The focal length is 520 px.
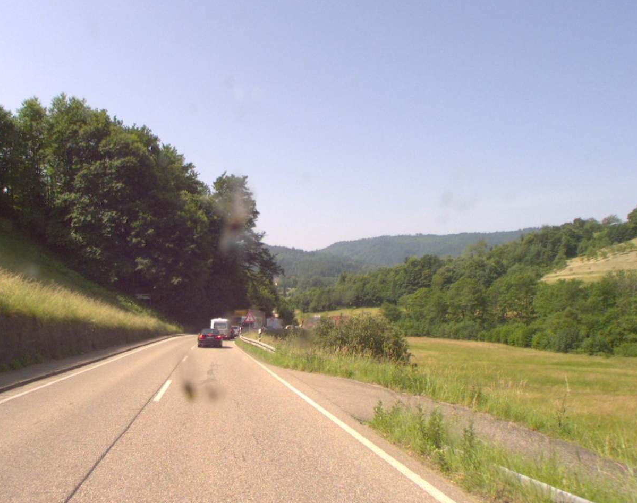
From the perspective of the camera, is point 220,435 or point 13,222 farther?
point 13,222

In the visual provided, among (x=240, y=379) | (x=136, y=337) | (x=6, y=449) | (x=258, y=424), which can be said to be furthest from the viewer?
(x=136, y=337)

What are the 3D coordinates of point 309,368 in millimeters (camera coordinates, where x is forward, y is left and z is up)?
(17495, 350, -3916)

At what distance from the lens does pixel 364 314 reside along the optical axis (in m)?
30.1

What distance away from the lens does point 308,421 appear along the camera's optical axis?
8.03 m

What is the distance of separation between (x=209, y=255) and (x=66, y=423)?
6638cm

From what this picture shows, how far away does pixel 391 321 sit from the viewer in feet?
90.6

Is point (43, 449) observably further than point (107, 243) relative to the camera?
No

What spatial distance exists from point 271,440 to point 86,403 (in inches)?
181

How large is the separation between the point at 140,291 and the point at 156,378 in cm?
6184

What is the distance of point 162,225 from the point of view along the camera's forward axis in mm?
67770

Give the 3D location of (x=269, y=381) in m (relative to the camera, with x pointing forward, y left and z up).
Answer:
(13.80, 1.38, -3.47)

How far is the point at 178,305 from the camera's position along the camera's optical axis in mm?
70374

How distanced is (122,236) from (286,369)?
211 feet

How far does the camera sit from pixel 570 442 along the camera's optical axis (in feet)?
32.7

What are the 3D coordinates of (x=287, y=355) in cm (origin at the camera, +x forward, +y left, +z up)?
(1958, 126, -390)

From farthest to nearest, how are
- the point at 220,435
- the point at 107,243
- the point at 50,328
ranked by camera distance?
the point at 107,243, the point at 50,328, the point at 220,435

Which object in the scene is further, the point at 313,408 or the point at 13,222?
the point at 13,222

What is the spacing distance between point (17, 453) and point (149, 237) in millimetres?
64386

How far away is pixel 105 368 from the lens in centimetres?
1682

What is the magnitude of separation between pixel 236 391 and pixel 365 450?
5.68m

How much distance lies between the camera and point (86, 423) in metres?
7.18

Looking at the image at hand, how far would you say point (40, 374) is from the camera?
13.4 m
